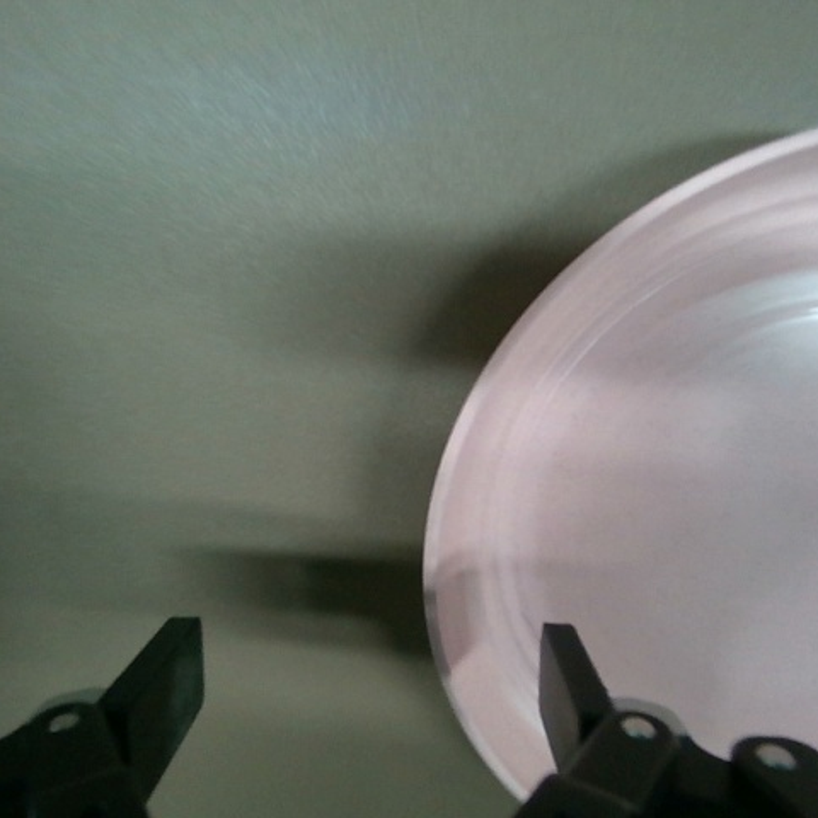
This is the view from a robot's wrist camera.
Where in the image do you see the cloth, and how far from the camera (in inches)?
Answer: not in this picture
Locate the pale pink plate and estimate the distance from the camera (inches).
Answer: 714,478, 7 in
